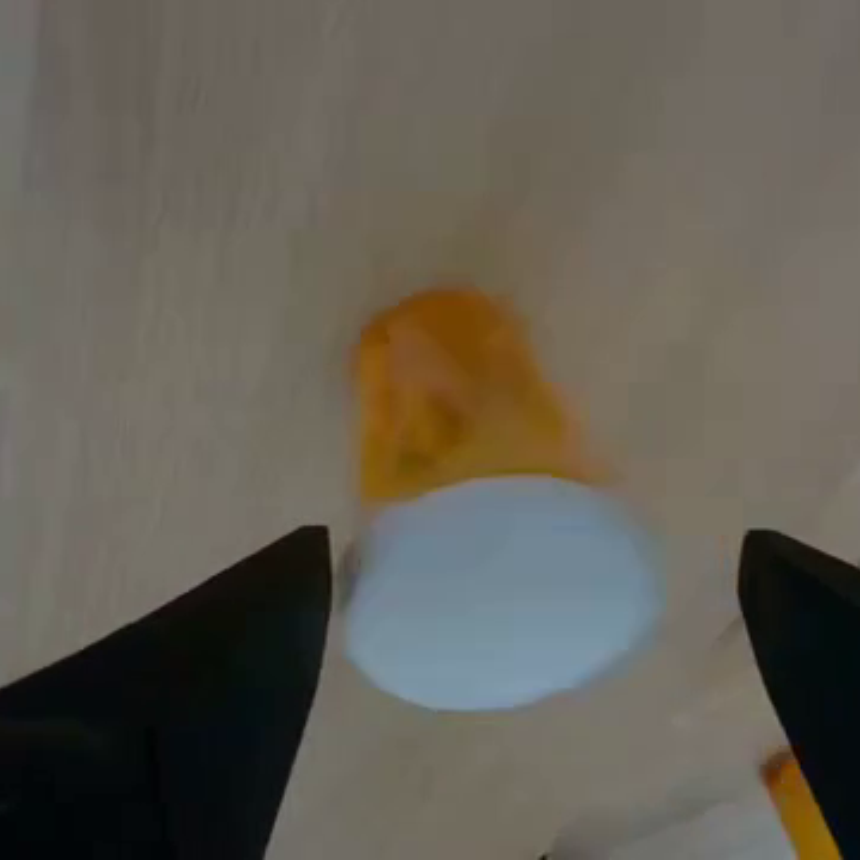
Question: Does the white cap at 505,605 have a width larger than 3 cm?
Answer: yes

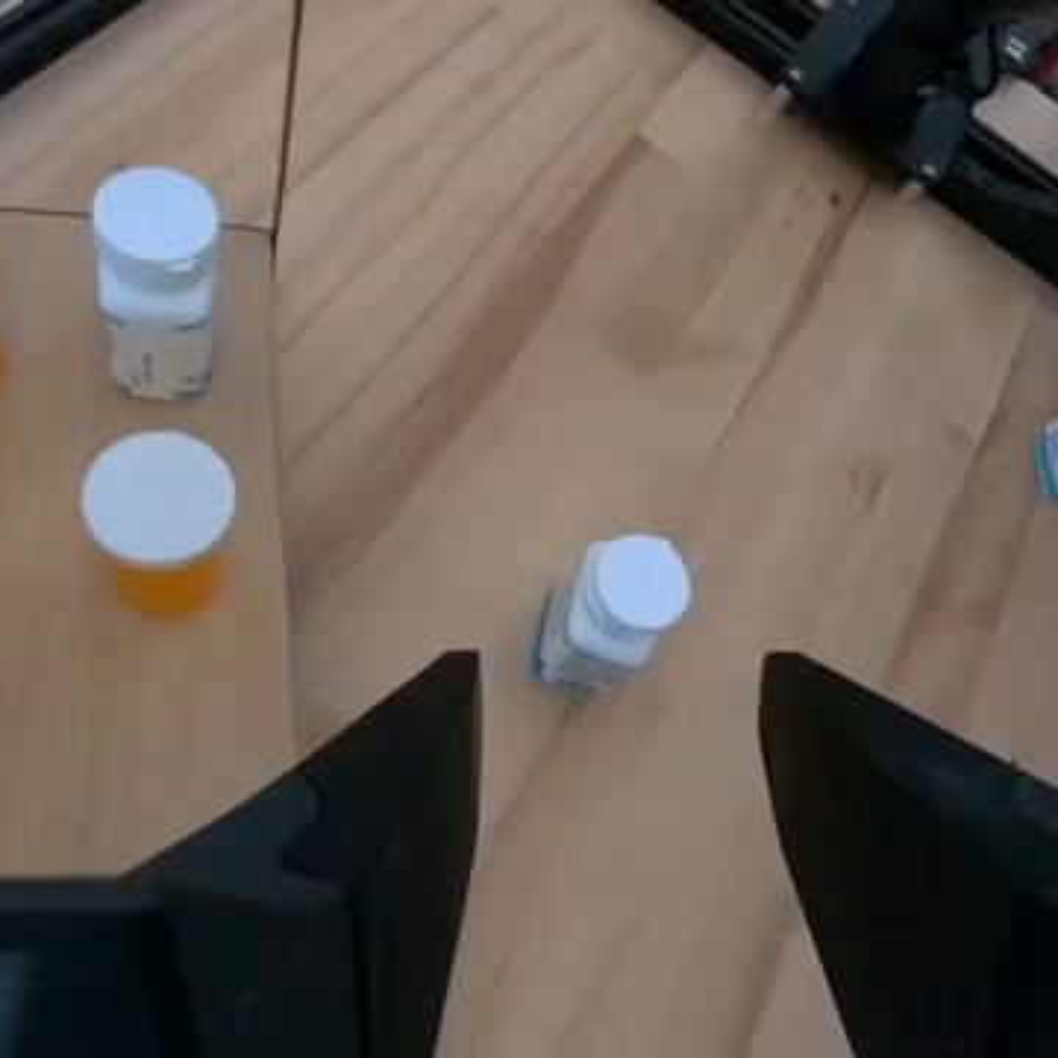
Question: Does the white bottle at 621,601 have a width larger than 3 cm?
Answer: yes

